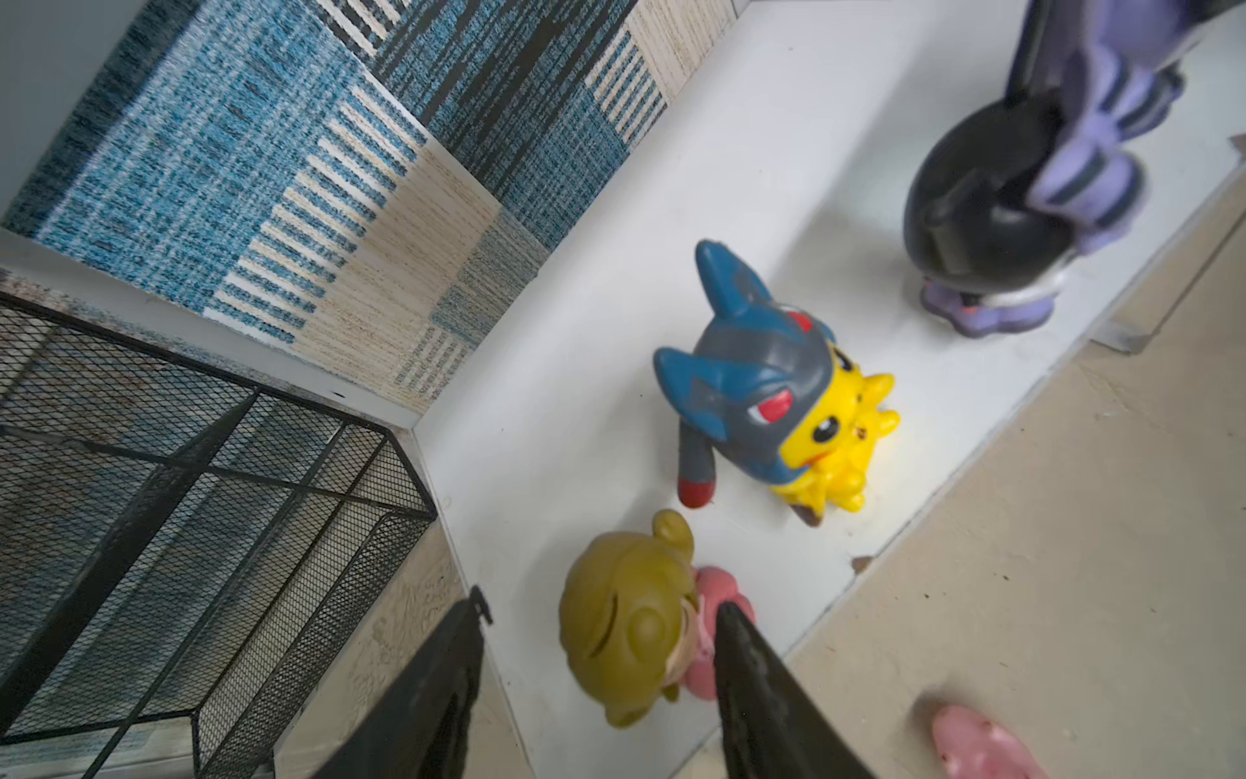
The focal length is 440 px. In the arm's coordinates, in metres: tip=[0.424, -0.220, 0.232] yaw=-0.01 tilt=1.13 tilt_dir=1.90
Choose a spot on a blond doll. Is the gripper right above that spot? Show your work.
Blond doll: pixel (627, 641)
Where the gripper would land: (594, 628)
Offset right in the image: about 0.007 m
Offset up in the image: about -0.002 m
Image right, in the arm's axes = (cos(yaw), sin(yaw)) = (cos(-0.01), sin(-0.01)) = (1.000, -0.010)
Image up, in the arm's axes = (-sin(yaw), cos(yaw)) = (0.010, 1.000)
Move = offset right * image right + offset up * image up = 0.007 * (1.000, -0.010) + (-0.002) * (0.010, 1.000) = (0.007, -0.002) m
Target = tip + move = (0.424, -0.220) + (0.007, -0.002) = (0.431, -0.222) m
Length of the move = sqrt(0.007^2 + (-0.002)^2) = 0.007 m
Lined up (within 0.02 m)? 0.007 < 0.02, so yes
